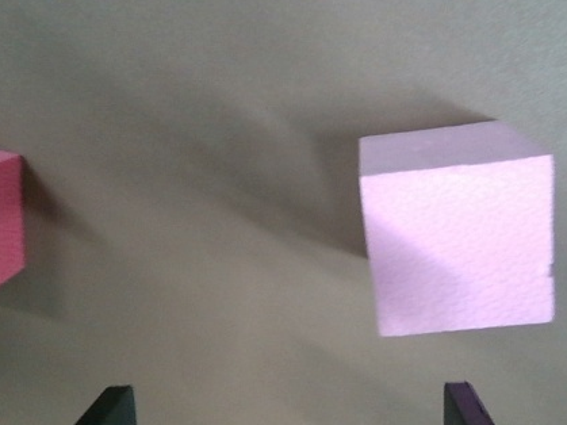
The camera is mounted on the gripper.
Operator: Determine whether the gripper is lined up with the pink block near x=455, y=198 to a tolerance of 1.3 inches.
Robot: no
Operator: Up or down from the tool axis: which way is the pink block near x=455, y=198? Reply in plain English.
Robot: To aim directly at the pink block near x=455, y=198, the end effector must shift, in its own frame, up.
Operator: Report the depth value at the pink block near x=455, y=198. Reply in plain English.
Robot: Seen from the camera, the pink block near x=455, y=198 lies at a depth of 6.4 inches.
